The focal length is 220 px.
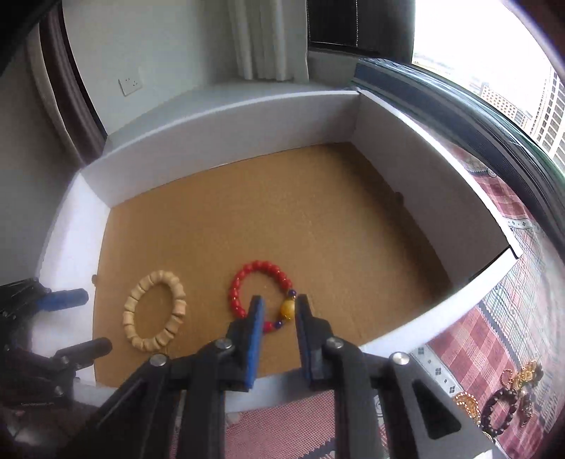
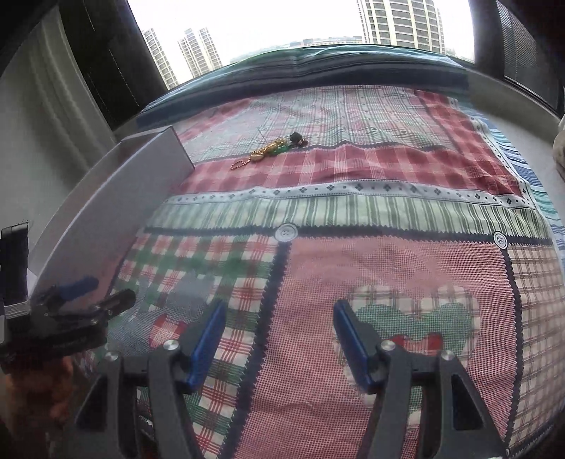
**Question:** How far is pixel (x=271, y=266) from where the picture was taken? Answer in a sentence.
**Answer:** I'd say 7.7 inches.

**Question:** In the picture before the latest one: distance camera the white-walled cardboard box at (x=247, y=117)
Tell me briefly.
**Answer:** About 10.0 inches from the camera.

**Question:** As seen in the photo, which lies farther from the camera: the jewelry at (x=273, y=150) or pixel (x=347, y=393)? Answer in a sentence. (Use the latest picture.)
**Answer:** The jewelry at (x=273, y=150) is the farther one.

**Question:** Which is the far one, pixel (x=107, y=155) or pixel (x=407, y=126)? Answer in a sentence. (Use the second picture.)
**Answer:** Pixel (x=107, y=155) is the more distant one.

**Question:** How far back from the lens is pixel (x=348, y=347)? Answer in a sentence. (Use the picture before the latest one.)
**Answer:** I'd say 3.0 inches.

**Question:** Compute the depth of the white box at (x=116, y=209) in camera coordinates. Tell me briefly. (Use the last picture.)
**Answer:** Roughly 10.1 inches.

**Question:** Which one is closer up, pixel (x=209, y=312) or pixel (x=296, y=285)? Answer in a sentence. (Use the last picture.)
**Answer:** Pixel (x=209, y=312) is closer.

